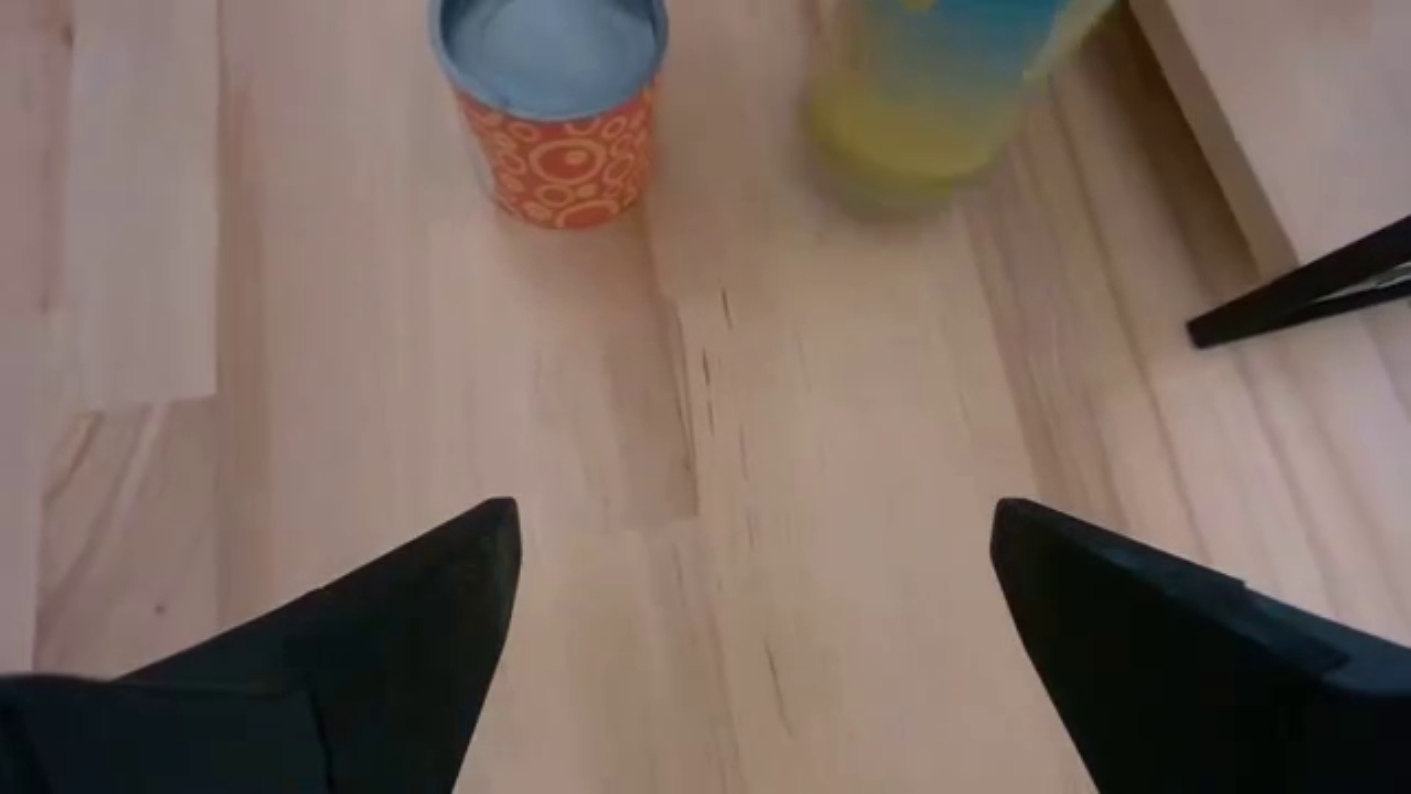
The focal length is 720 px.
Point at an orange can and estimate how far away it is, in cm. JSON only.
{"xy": [552, 100], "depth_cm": 19.6}
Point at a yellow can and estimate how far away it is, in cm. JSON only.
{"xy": [938, 100], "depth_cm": 20.3}
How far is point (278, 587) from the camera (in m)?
0.20
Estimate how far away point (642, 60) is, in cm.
20.1
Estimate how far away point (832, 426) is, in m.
0.23
